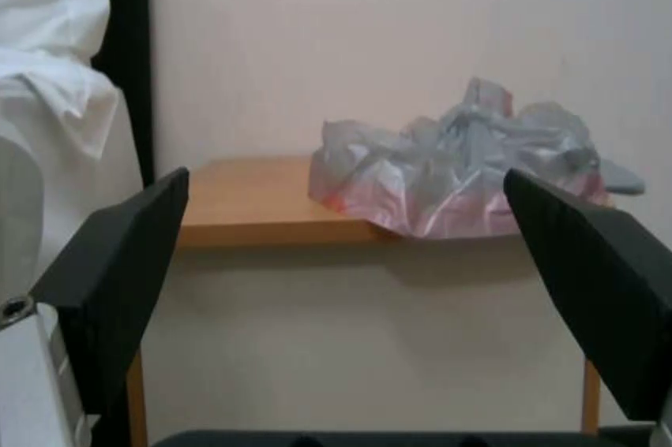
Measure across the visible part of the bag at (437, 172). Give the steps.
Real size ≈ 19.8 cm
Edge pixels: (325, 206), (587, 128)
Size in the image = √((587 - 325)² + (206 - 128)²) = 273 px
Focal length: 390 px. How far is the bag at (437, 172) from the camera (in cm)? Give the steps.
Distance from the camera = focal length · real size / size in the image = 390 · 19.8 / 273 = 28.3 cm
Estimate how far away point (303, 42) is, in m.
0.60
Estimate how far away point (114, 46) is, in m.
0.53
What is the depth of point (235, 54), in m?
0.60
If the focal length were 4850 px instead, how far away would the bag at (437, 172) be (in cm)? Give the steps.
Distance from the camera = focal length · real size / size in the image = 4850 · 19.8 / 273 = 351.8 cm
